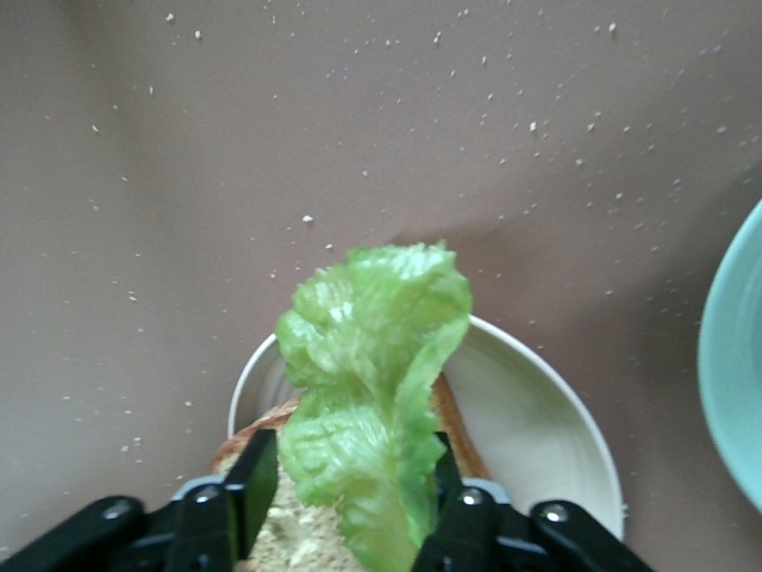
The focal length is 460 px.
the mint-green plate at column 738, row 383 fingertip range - 14.2 cm
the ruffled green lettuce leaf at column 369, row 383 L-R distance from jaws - right: 0.6 cm
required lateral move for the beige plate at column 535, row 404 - right
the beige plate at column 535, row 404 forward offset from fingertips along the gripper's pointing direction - 4.0 cm
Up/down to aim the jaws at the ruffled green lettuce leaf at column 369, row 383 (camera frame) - up
